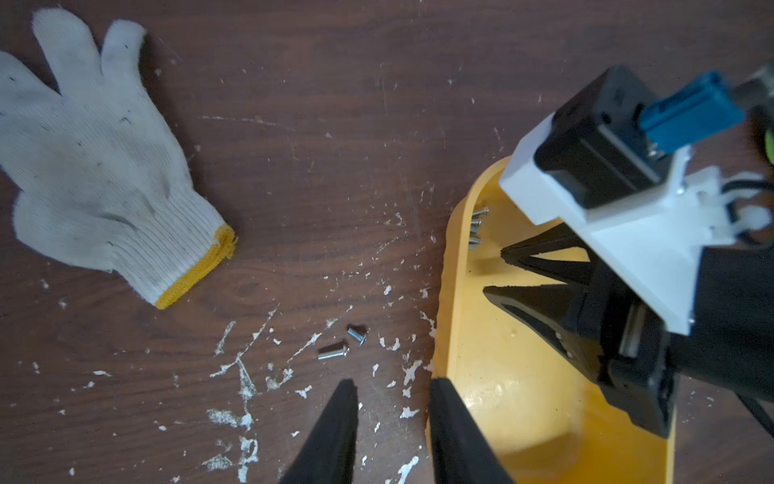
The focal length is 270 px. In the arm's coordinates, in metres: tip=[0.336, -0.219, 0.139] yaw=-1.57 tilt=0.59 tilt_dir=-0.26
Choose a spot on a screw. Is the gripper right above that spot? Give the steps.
Screw: pixel (340, 351)
Where the gripper would land: (363, 322)
Error right in the picture ≈ -0.019 m
Error up in the picture ≈ -0.020 m
Picture right, in the arm's axes = (cos(yaw), sin(yaw)) = (cos(-1.57), sin(-1.57)) = (0.001, -1.000)
Picture up, in the arm's axes = (-sin(yaw), cos(yaw)) = (1.000, 0.001)
Move = error right × picture right + error up × picture up = -0.019 × (0.001, -1.000) + (-0.020) × (1.000, 0.001) = (-0.020, 0.019) m
Target = tip + move = (0.336, -0.219) + (-0.020, 0.019) = (0.316, -0.200) m
Length of the move = √((-0.020)² + 0.019²) = 0.028 m
Lined up (within 0.02 m)? 0.028 ≥ 0.02, so no
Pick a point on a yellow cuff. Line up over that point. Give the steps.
Yellow cuff: pixel (224, 244)
Where the gripper would land: (363, 322)
Error right in the picture ≈ -0.103 m
Error up in the picture ≈ 0.057 m
Picture right, in the arm's axes = (cos(yaw), sin(yaw)) = (cos(-1.57), sin(-1.57)) = (0.001, -1.000)
Picture up, in the arm's axes = (-sin(yaw), cos(yaw)) = (1.000, 0.001)
Move = error right × picture right + error up × picture up = -0.103 × (0.001, -1.000) + 0.057 × (1.000, 0.001) = (0.057, 0.103) m
Target = tip + move = (0.336, -0.219) + (0.057, 0.103) = (0.393, -0.116) m
Length of the move = √(0.057² + 0.103²) = 0.118 m
Lined up before moving (within 0.02 m)? 0.118 ≥ 0.02, so no
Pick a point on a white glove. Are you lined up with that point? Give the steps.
White glove: pixel (111, 210)
Where the gripper would land: (363, 322)
Error right in the picture ≈ -0.175 m
Error up in the picture ≈ 0.078 m
Picture right, in the arm's axes = (cos(yaw), sin(yaw)) = (cos(-1.57), sin(-1.57)) = (0.001, -1.000)
Picture up, in the arm's axes = (-sin(yaw), cos(yaw)) = (1.000, 0.001)
Move = error right × picture right + error up × picture up = -0.175 × (0.001, -1.000) + 0.078 × (1.000, 0.001) = (0.078, 0.175) m
Target = tip + move = (0.336, -0.219) + (0.078, 0.175) = (0.414, -0.044) m
Length of the move = √(0.078² + 0.175²) = 0.192 m
Lined up (within 0.02 m)? 0.192 ≥ 0.02, so no
